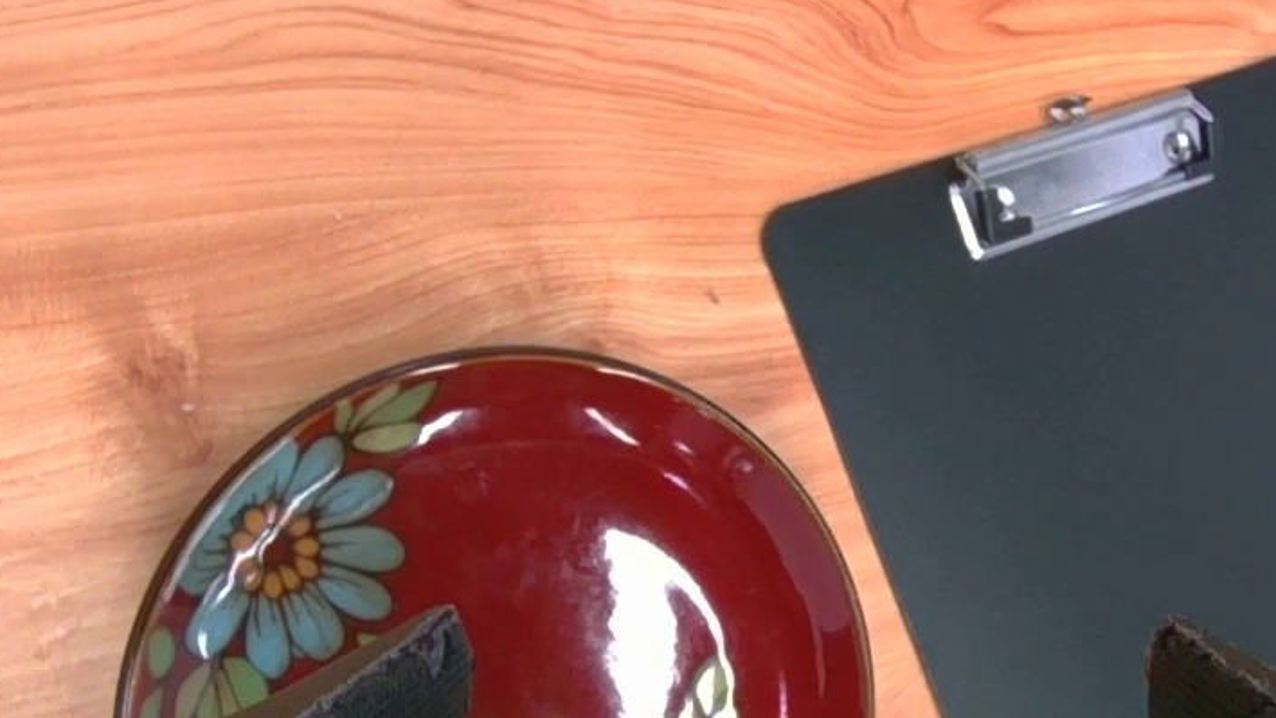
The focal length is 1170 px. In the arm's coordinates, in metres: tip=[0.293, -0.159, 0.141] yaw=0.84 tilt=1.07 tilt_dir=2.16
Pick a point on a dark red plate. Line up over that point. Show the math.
Dark red plate: at (564, 562)
Going straight down, the gripper lands at: (575, 644)
Gap right in the image: about -0.004 m
Gap up in the image: about 0.018 m
Image right, in the arm's axes = (cos(yaw), sin(yaw)) = (cos(0.84), sin(0.84)) = (0.667, 0.745)
Image up, in the arm's axes = (-sin(yaw), cos(yaw)) = (-0.745, 0.667)
Move = gap right * image right + gap up * image up = -0.004 * (0.667, 0.745) + 0.018 * (-0.745, 0.667) = (-0.016, 0.009) m
Goal = tip + move = (0.293, -0.159) + (-0.016, 0.009) = (0.277, -0.150) m
Distance to move = sqrt((-0.016)^2 + 0.009^2) = 0.018 m
Lined up to begin with (within 0.02 m)? 0.018 < 0.02, so yes
